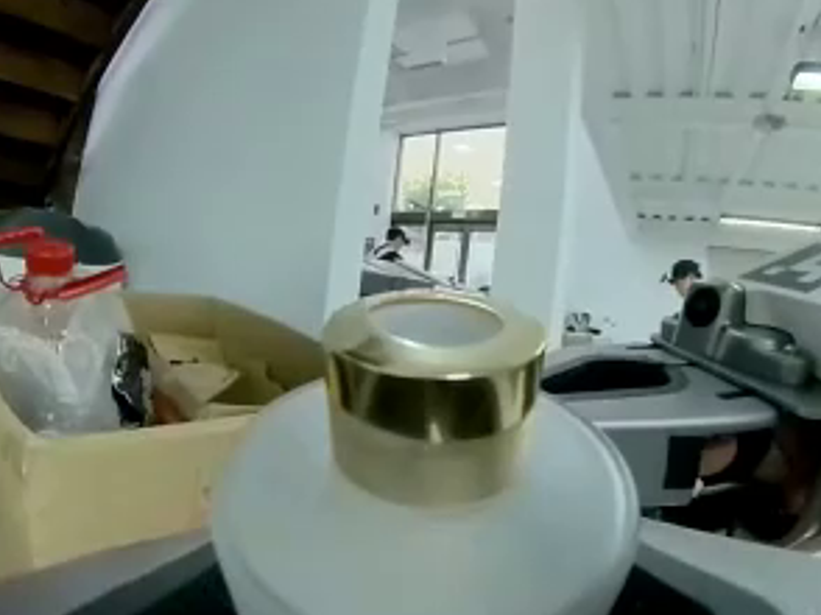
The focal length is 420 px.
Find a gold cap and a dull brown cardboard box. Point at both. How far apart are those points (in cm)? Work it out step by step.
Gold cap: pixel (434, 378), depth ~ 6.3 cm
Dull brown cardboard box: pixel (48, 498), depth ~ 24.4 cm
Difference across the image ~ 31.6 cm
Depth difference = 24.4 - 6.3 = 18.1 cm
Distance = sqrt(difference across the image**2 + depth difference**2) = sqrt(31.6**2 + 18.1**2) = 36.4 cm
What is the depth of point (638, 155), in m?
3.967
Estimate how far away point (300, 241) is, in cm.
85.7
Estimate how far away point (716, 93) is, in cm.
251.6
